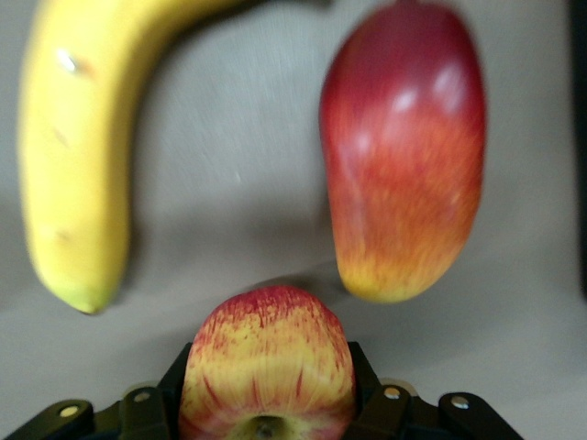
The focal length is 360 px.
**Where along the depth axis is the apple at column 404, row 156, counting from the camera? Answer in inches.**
4.8in.

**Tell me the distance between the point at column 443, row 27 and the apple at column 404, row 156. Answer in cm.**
4.6cm.

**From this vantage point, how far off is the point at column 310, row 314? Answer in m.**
0.137m.

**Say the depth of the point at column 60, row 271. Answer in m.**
0.146m.

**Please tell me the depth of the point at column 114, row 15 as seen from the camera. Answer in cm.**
12.7cm.

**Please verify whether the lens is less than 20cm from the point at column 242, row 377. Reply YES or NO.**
YES.

